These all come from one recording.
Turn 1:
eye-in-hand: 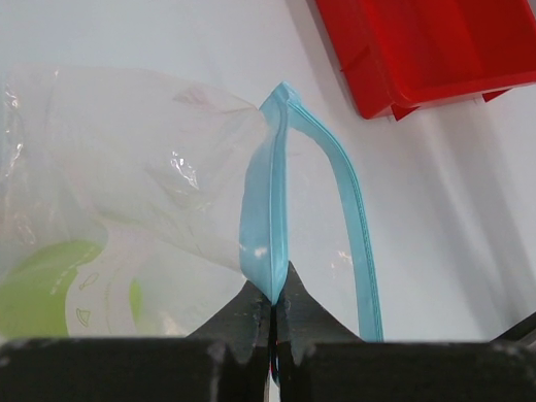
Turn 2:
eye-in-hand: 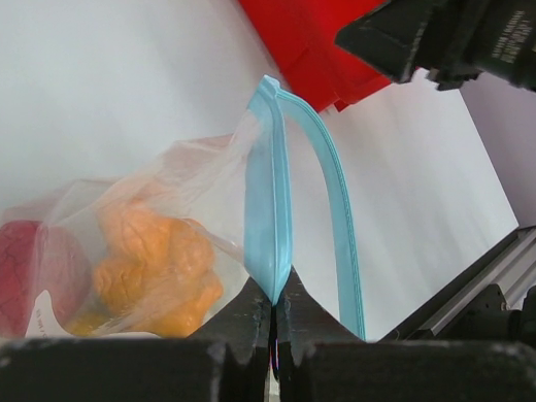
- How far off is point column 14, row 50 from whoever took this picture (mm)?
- Roughly 314mm.
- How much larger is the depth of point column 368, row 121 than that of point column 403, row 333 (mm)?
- Roughly 72mm.
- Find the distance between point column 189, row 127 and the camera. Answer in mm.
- Roughly 377mm.
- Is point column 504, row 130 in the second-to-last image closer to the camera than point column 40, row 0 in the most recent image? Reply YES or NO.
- NO.
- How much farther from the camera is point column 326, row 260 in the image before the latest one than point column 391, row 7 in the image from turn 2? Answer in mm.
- 96mm.
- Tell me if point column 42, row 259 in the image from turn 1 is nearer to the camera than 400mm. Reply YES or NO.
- YES.
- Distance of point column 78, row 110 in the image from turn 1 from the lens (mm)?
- Roughly 331mm.
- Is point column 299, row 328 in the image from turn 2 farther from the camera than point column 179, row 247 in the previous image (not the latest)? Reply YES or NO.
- NO.
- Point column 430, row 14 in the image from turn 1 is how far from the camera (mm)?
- Roughly 556mm.
